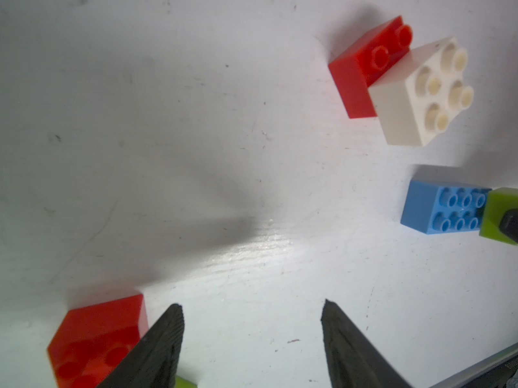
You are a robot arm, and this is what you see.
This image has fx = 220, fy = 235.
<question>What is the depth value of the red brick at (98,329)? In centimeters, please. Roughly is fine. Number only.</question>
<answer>9</answer>
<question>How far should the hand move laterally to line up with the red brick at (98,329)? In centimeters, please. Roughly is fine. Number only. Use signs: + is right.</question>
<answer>-6</answer>
